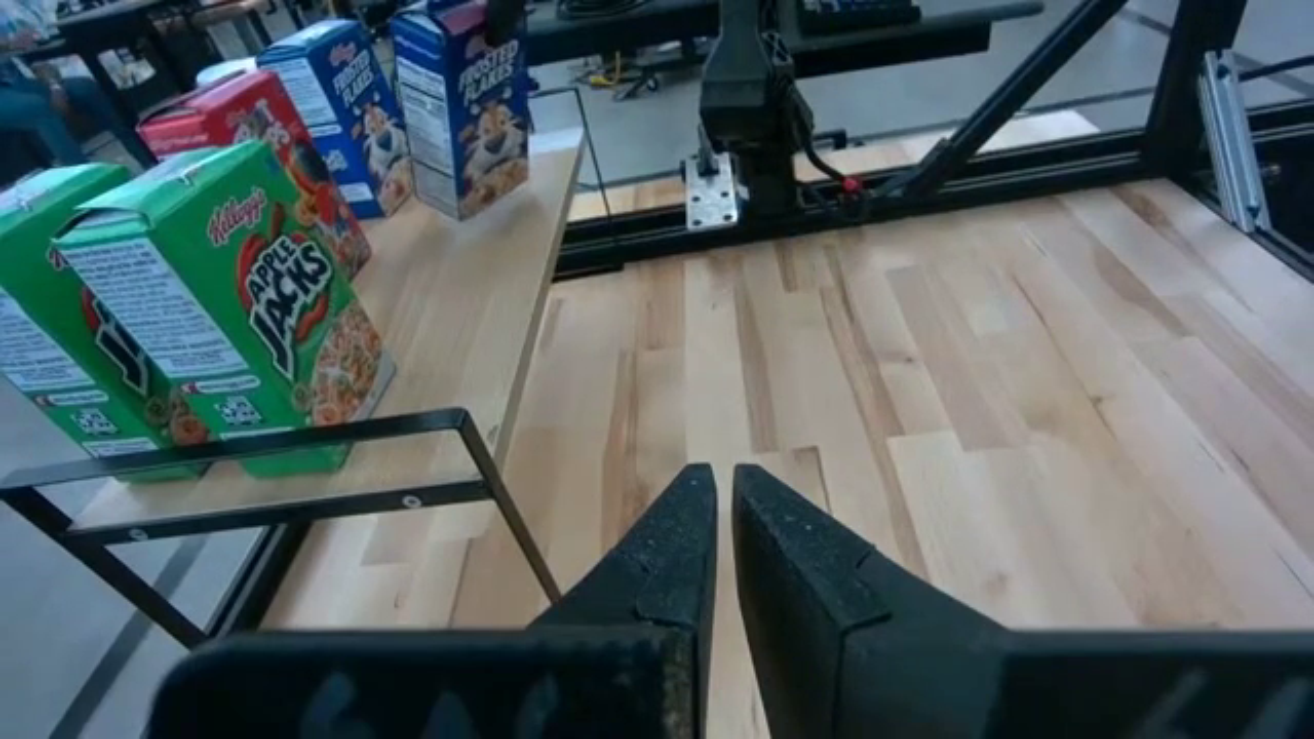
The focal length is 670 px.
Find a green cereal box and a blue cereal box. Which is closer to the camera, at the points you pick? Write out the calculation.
Green cereal box: pixel (189, 247), depth ≈ 22.3 cm
Blue cereal box: pixel (462, 81), depth ≈ 39.3 cm
Depths: 22.3 < 39.3
Answer: green cereal box
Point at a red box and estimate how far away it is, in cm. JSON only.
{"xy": [235, 111], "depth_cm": 34.4}
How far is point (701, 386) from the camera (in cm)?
50.7
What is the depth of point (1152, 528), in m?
0.35
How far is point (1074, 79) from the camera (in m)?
2.88
